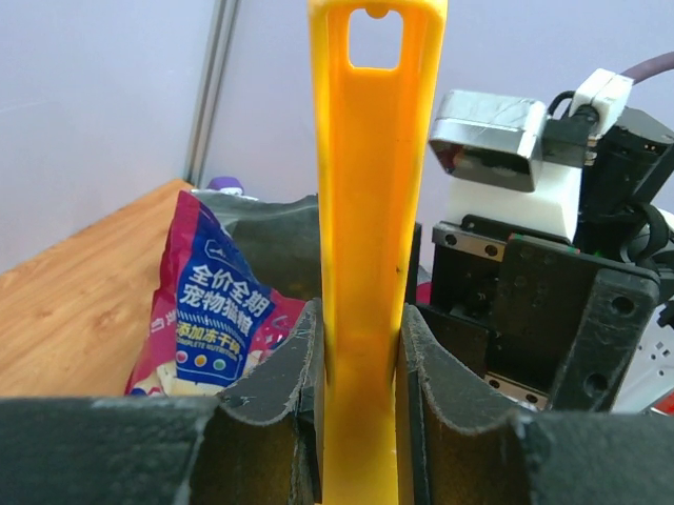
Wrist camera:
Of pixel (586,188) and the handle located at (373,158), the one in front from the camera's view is the handle located at (373,158).
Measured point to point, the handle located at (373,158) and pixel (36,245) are 733mm apart.
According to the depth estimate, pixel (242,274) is 435mm from the camera.
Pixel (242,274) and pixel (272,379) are 358mm apart.
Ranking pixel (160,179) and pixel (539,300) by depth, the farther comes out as pixel (160,179).
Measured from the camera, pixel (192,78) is 832mm away.
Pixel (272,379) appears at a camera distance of 85mm.
